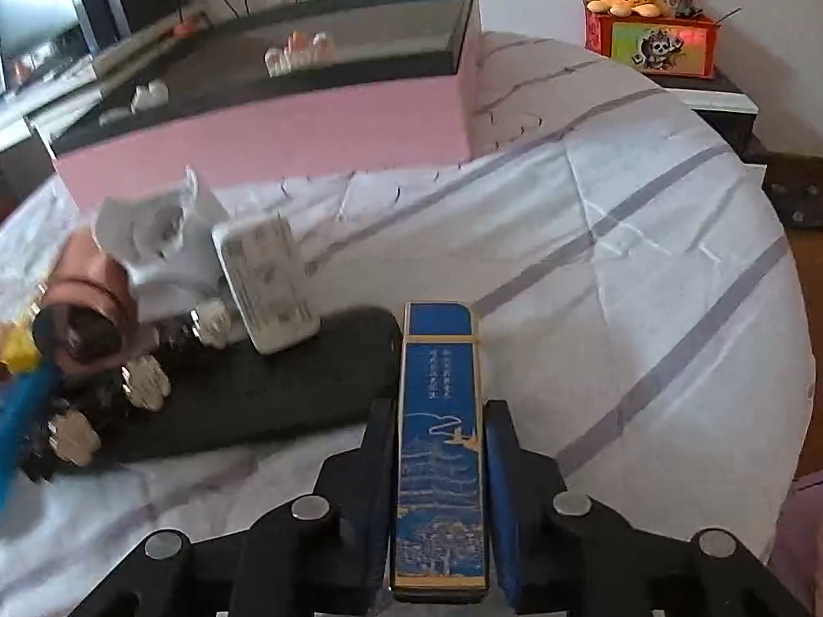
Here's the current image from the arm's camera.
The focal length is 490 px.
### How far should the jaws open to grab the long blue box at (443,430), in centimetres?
It's about 1.8 centimetres across.

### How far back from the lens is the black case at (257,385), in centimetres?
I'd estimate 14.3 centimetres.

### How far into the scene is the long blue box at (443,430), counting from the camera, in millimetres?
Its depth is about 104 millimetres.

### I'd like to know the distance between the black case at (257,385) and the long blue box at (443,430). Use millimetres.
~69 millimetres

